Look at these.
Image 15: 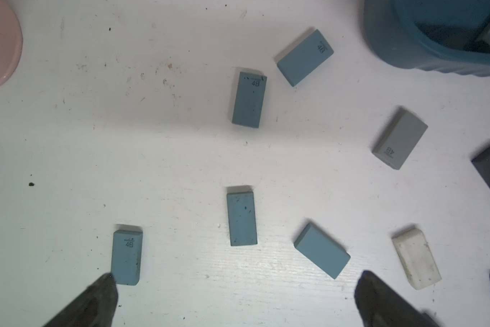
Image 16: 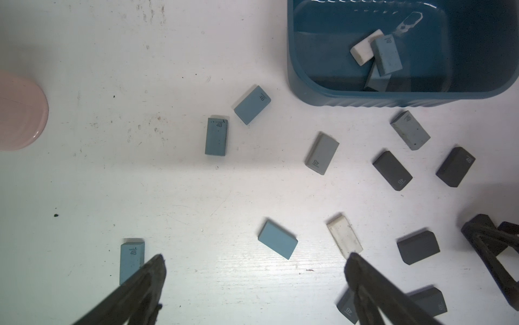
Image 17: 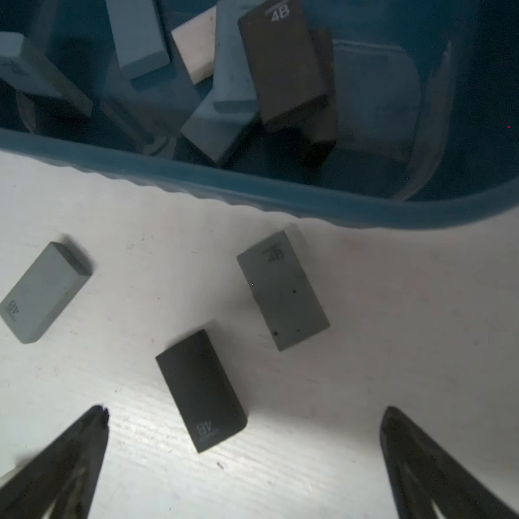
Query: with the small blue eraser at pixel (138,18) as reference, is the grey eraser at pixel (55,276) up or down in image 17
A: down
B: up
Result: A: down
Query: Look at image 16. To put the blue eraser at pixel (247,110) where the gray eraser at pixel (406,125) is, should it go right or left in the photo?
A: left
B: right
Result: B: right
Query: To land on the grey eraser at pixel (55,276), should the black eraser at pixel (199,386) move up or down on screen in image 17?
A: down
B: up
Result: B: up
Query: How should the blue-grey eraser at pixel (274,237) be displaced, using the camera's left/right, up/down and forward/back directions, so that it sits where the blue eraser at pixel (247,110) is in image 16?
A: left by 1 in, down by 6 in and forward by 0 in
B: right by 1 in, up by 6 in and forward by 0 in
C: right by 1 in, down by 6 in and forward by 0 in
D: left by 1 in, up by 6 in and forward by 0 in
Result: D: left by 1 in, up by 6 in and forward by 0 in
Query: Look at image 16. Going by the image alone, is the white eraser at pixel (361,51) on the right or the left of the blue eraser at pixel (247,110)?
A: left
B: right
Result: B: right
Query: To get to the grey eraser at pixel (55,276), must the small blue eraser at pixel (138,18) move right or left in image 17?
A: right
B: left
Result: B: left
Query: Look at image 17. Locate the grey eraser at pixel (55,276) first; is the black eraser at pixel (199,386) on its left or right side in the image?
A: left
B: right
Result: B: right
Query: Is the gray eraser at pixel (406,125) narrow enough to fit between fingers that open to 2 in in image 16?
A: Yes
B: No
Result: A: Yes
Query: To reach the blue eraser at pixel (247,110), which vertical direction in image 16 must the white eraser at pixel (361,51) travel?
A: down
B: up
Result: A: down
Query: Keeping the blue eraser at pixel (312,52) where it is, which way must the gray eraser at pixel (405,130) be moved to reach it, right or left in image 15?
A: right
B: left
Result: B: left
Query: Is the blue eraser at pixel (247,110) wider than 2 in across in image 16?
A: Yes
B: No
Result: B: No
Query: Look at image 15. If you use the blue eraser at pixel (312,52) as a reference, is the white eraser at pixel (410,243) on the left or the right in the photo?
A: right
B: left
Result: A: right
